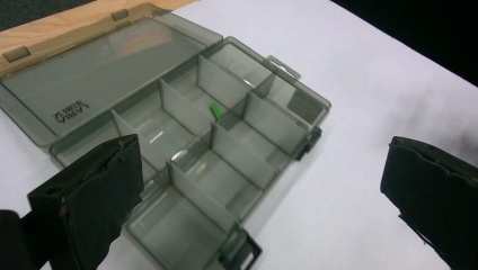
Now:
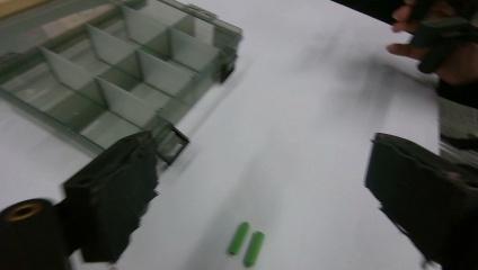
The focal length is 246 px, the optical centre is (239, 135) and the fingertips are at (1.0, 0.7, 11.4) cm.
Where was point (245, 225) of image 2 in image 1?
out of view
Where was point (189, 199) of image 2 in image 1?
out of view
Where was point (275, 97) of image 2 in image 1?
[355, 183]
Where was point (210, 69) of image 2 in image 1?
[294, 152]
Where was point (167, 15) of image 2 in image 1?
[245, 68]
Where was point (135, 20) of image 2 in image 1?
[211, 73]
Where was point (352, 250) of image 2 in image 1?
out of view
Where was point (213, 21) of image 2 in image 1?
[296, 84]
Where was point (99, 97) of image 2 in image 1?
[166, 174]
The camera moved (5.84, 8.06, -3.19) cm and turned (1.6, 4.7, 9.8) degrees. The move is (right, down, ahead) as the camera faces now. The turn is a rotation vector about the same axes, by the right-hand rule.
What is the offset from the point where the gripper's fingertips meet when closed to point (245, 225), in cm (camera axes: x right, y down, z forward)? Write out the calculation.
Match in image 1: out of view, so can't triangulate
Estimated depth ≈ 19.0 cm
Right of the camera = (x - centre x) × depth / focal length = (245 - 239) × 19.0 / 246 = 0.5 cm
Down from the camera = (y - centre y) × depth / focal length = (225 - 135) × 19.0 / 246 = 7.0 cm
Offset = (right, down, depth) - fingertips = (0.5, 7.0, 19.0) - (1.0, 0.7, 11.4) = (-0.5, 6.3, 7.6) cm
Between the fingers? no
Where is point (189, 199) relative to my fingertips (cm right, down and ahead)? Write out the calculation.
Match in image 1: out of view, so can't triangulate
Estimated depth ≈ 19.7 cm
Right of the camera = (x - centre x) × depth / focal length = (189 - 239) × 19.7 / 246 = -4.0 cm
Down from the camera = (y - centre y) × depth / focal length = (199 - 135) × 19.7 / 246 = 5.1 cm
Offset = (right, down, depth) - fingertips = (-4.0, 5.1, 19.7) - (1.0, 0.7, 11.4) = (-5.0, 4.4, 8.3) cm
Between the fingers? no
